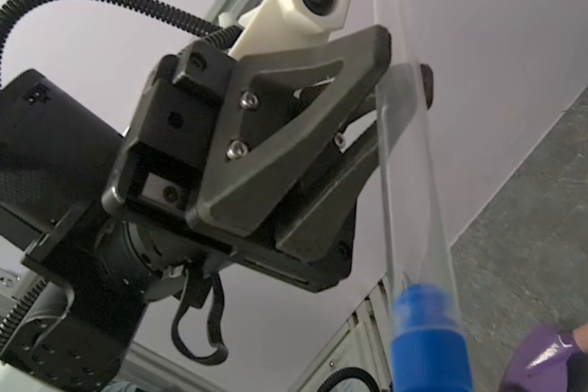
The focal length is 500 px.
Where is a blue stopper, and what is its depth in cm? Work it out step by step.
Location: (431, 357)
Endpoints: (390, 350), (466, 341)
Apparent size = sqrt((466 - 390)**2 + (350 - 341)**2) = 77 px
Actual size ~ 1.5 cm
Distance from the camera = focal length * actual size / apparent size = 500 * 1.5 / 77 = 9.7 cm
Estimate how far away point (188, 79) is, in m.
0.185
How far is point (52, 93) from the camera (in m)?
0.241
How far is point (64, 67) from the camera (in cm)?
56.3
